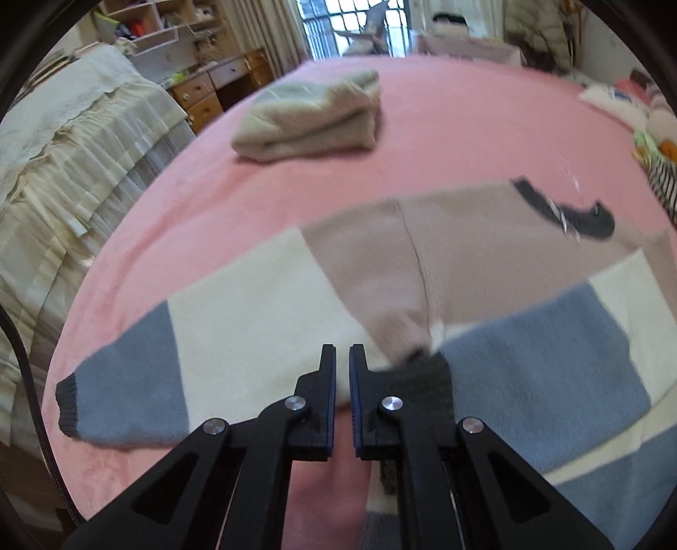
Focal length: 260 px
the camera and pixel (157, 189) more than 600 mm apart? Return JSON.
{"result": false}
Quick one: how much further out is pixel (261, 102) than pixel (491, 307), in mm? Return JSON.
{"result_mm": 167}
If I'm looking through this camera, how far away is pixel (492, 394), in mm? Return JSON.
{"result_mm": 129}
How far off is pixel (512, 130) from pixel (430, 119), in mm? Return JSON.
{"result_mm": 156}
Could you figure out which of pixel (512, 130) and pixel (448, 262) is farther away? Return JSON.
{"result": "pixel (512, 130)"}
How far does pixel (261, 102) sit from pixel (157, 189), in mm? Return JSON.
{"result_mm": 239}
